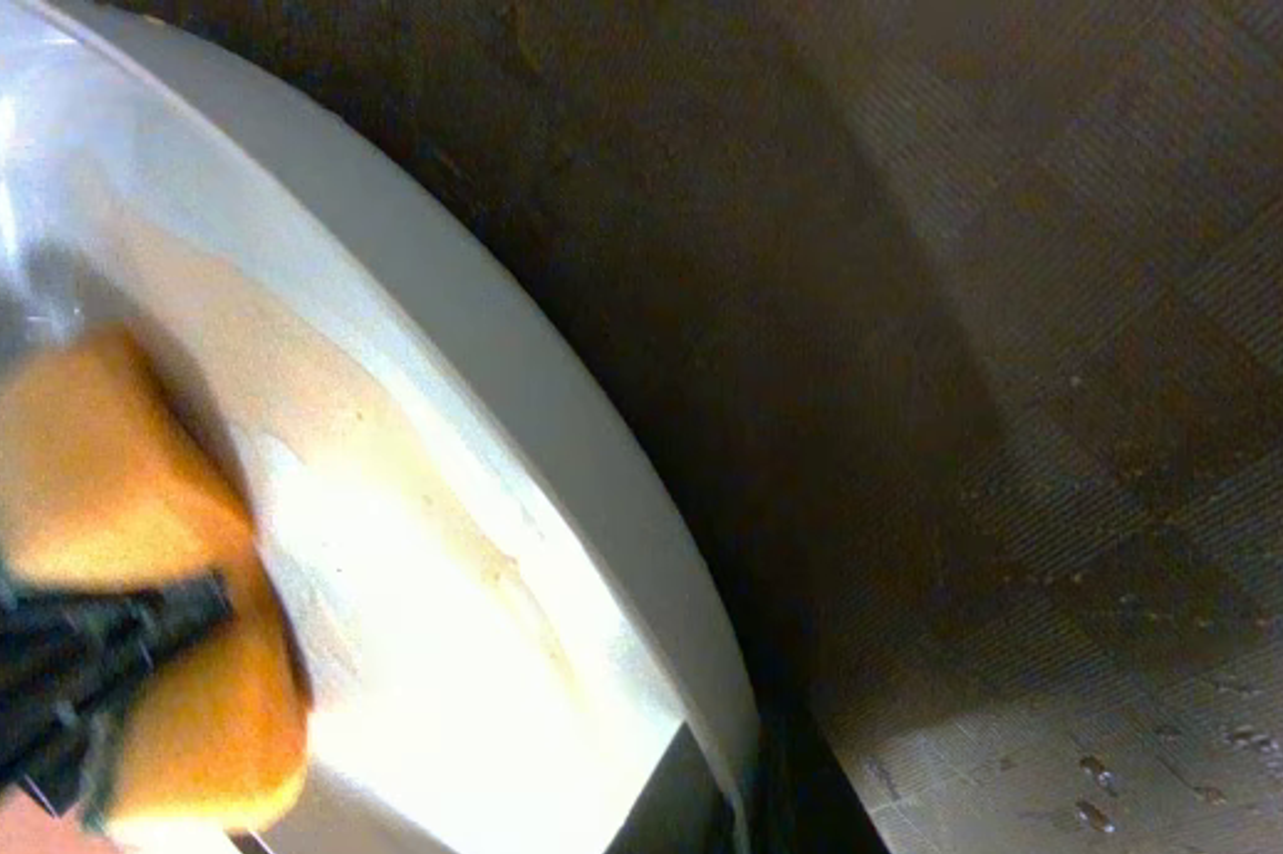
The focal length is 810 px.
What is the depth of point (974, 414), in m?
0.07
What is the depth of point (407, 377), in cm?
9.6
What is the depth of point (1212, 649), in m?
0.07
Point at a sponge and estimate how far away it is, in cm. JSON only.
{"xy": [110, 511], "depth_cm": 12.9}
